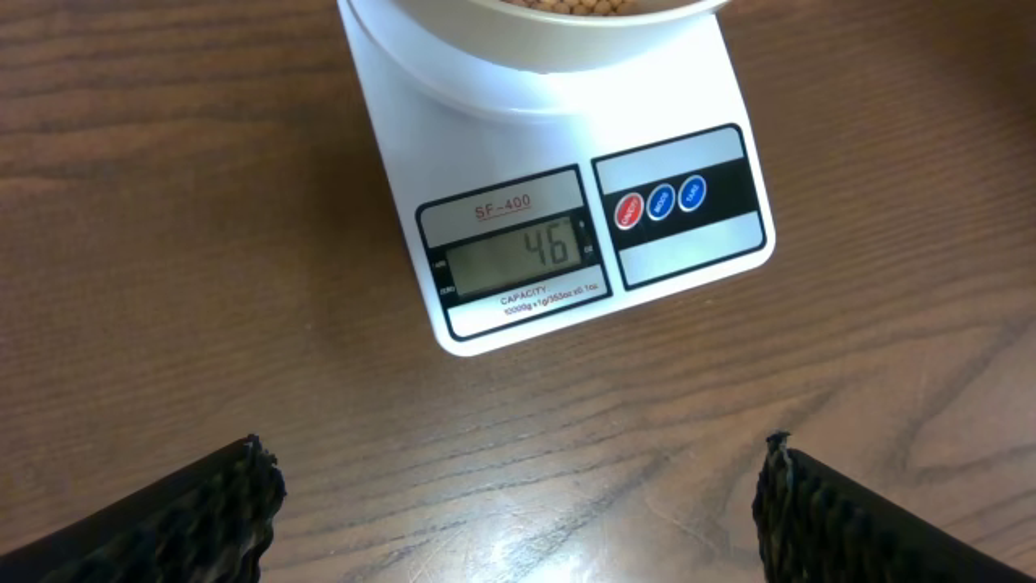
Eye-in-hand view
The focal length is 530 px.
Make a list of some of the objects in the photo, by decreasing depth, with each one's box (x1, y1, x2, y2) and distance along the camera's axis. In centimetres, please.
white digital kitchen scale: [340, 0, 775, 356], 20.7 cm
white bowl: [382, 0, 728, 73], 14.0 cm

